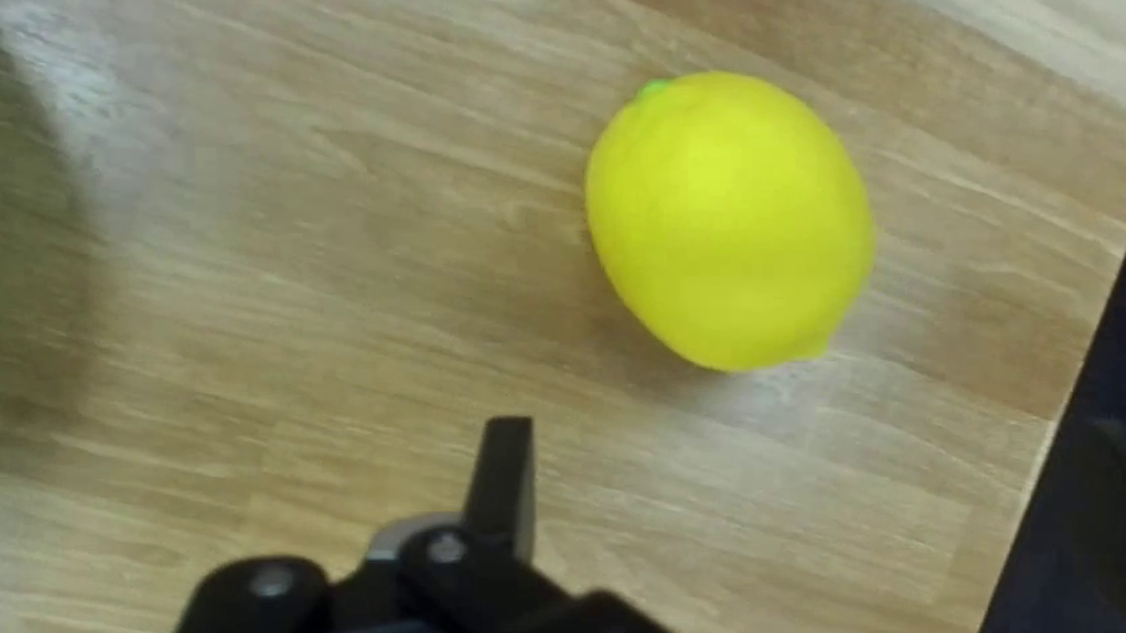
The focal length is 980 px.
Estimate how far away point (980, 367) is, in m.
0.243
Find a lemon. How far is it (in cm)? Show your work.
Pixel: (730, 222)
Edge pixels: (702, 73), (757, 369)
Size in the image = √((757 - 702)² + (369 - 73)²) = 301 px
True size ≈ 5.6 cm
Distance = focal length × true size / size in the image = 980 × 5.6 / 301 = 18.2 cm
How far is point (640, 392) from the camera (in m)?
0.222
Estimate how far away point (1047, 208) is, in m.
0.242
